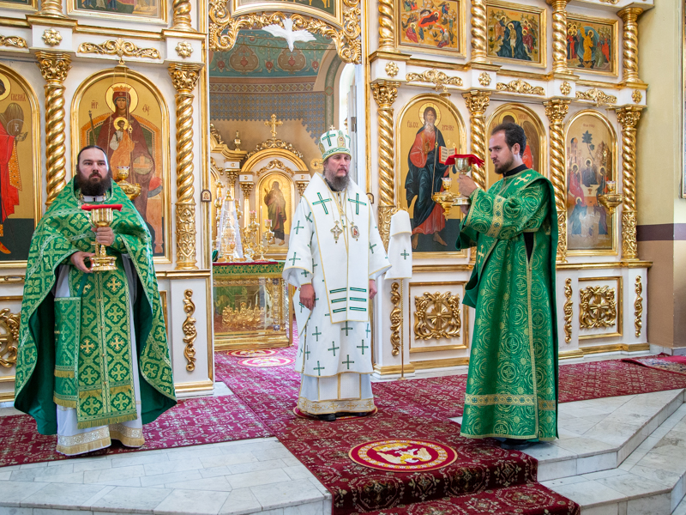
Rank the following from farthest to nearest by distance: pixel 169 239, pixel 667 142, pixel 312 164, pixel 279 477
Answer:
pixel 312 164 > pixel 667 142 > pixel 169 239 > pixel 279 477

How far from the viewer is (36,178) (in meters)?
5.60

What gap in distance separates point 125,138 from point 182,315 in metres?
1.76

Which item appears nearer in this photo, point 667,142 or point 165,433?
point 165,433

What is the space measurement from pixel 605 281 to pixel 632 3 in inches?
140

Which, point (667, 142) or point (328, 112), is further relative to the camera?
point (328, 112)

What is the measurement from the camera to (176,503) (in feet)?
10.9

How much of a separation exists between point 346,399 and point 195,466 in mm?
1496

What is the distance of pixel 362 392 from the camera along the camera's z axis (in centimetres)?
514

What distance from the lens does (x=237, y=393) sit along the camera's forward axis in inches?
237

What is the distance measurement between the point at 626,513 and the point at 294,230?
3.05 metres

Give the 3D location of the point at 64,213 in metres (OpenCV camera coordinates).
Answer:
(-1.87, -0.30, 4.18)

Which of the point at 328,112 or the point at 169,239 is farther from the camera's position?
the point at 328,112

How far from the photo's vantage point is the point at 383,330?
21.9 feet

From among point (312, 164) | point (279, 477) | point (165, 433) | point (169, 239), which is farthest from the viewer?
point (312, 164)

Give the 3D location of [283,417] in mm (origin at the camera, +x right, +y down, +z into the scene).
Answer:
(-490, 1315, 5116)

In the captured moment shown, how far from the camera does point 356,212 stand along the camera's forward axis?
525 centimetres

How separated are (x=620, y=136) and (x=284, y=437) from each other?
20.5ft

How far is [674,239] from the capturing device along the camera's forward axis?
25.6 feet

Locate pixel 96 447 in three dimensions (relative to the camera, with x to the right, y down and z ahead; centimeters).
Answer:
(-166, 128, 418)

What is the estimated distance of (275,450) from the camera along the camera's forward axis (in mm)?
4280

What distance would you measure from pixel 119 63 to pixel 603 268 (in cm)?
618

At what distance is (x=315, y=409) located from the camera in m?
5.00
